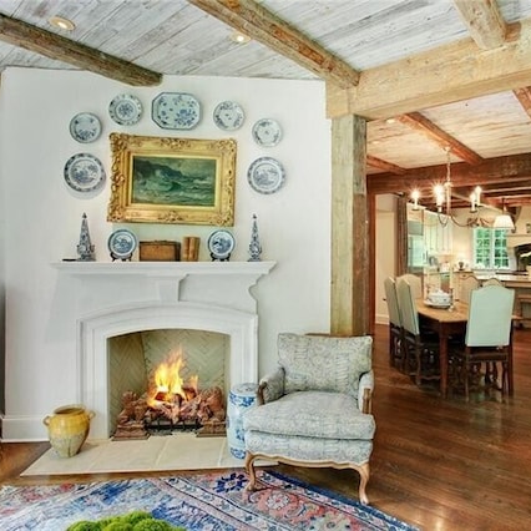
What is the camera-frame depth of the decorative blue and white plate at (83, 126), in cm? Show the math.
Opposite edges: (68, 127), (102, 127)
Real size parallel to the image plane ≈ 25.9 cm
Size in the image = 102 − 68 = 34 px
Focal length ≈ 410 px
Depth = focal length × real size / size in the image = 410 × 25.9 / 34 = 312.3 cm
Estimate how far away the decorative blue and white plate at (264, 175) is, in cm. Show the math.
Opposite edges: (247, 175), (285, 175)
Real size parallel to the image plane ≈ 30.7 cm
Size in the image = 285 − 247 = 38 px
Depth = focal length × real size / size in the image = 410 × 30.7 / 38 = 331.2 cm
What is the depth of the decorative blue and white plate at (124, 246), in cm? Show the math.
Opposite edges: (122, 228), (122, 260)
Real size parallel to the image plane ≈ 23.9 cm
Size in the image = 260 − 228 = 32 px
Depth = focal length × real size / size in the image = 410 × 23.9 / 32 = 306.2 cm
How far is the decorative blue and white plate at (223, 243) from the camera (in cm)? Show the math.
Opposite edges: (221, 228), (221, 261)
Real size parallel to the image plane ≈ 25.1 cm
Size in the image = 261 − 228 = 33 px
Depth = focal length × real size / size in the image = 410 × 25.1 / 33 = 311.8 cm
